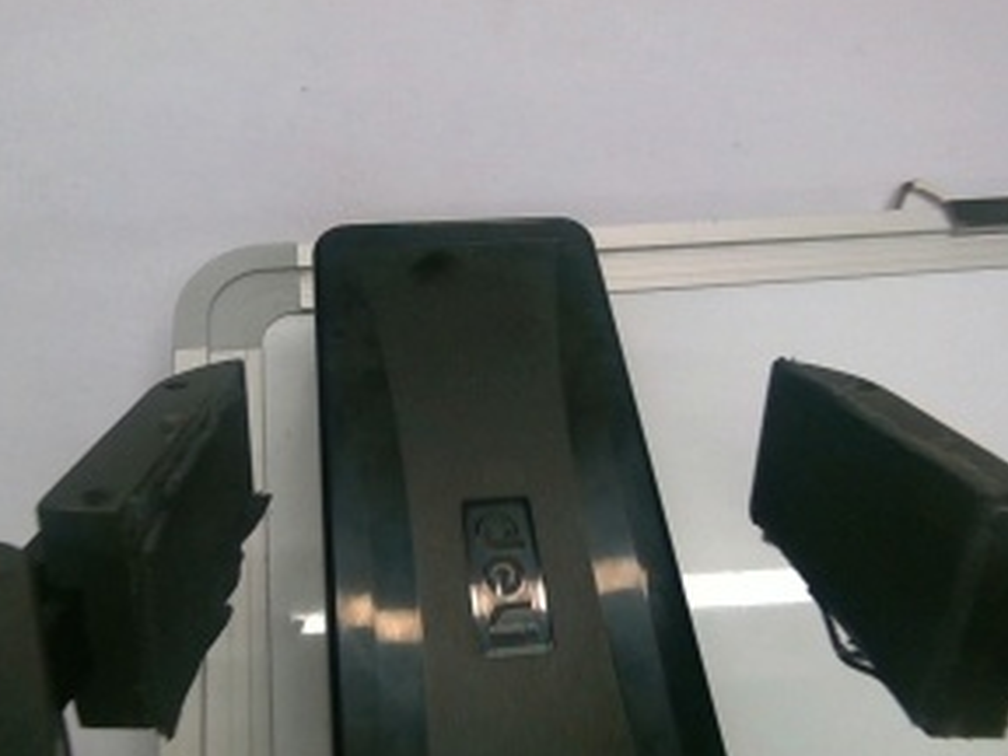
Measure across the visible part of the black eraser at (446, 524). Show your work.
True size ≈ 4.7 cm
Endpoints: (327, 530), (660, 516)
Size in the image = sqrt((660 - 327)^2 + (530 - 516)^2) = 333 px
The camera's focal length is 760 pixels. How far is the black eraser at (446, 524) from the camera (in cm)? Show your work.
Distance from the camera = focal length * true size / size in the image = 760 * 4.7 / 333 = 10.7 cm
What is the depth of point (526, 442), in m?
0.11
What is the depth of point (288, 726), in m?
0.12
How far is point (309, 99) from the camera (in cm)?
20.4
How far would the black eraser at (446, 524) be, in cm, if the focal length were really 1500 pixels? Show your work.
Distance from the camera = focal length * true size / size in the image = 1500 * 4.7 / 333 = 21.2 cm
